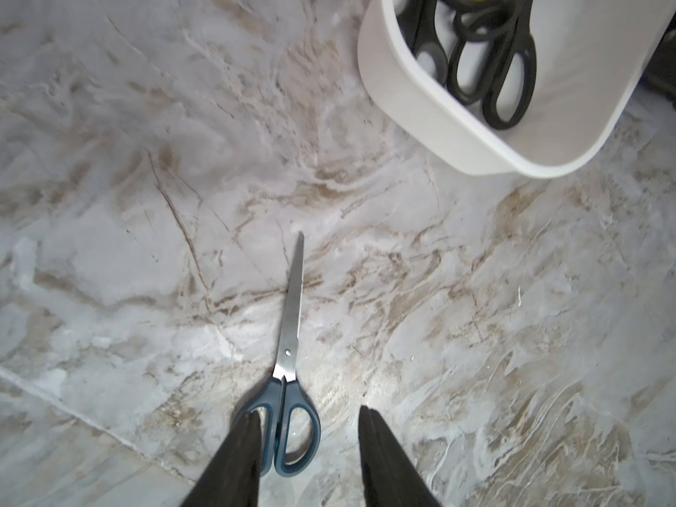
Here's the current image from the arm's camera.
To look directly at the white storage box located at (596, 37), should a person sharing the camera's viewpoint turn left or right?
A. right B. left
A
If you swept your gaze across the photo from one side edge to the other, which edge, right or left, should you start from to reach the white storage box located at (596, 37) as early as possible?
A. right B. left
A
